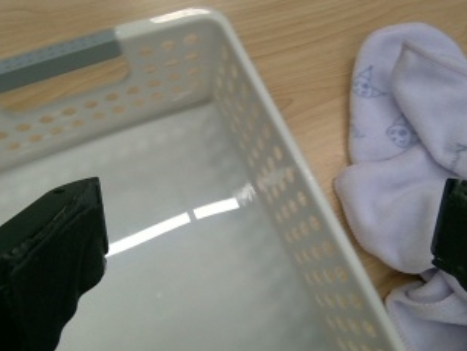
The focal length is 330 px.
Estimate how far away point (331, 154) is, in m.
0.27
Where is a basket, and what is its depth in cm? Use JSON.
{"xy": [234, 286], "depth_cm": 23.3}
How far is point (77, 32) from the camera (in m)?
0.28
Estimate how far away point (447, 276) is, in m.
0.21
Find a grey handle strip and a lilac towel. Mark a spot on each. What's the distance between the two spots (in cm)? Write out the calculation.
Grey handle strip: at (11, 72), depth: about 17.7 cm
Lilac towel: at (452, 119), depth: about 24.4 cm
Gap in the image plane: about 28.2 cm
Depth gap = 24.4 - 17.7 = 6.7 cm
Straight-line distance = sqrt(gap in the image plane^2 + depth gap^2) = sqrt(28.2^2 + 6.7^2) = 29.0 cm
